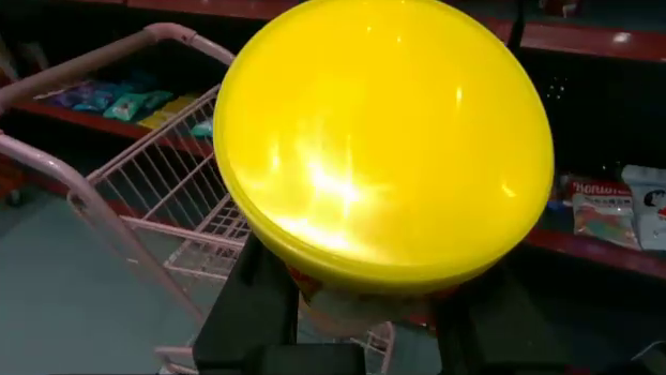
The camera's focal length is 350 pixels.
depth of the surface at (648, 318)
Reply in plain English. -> From the viewpoint of this photo, the surface at (648, 318) is 41.8 in away.
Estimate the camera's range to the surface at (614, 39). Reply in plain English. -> The surface at (614, 39) appears at a camera distance of 20.1 in.
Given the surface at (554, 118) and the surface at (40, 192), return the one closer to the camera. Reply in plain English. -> The surface at (554, 118) and the surface at (40, 192) differ in depth, and the closer of them is the surface at (554, 118).
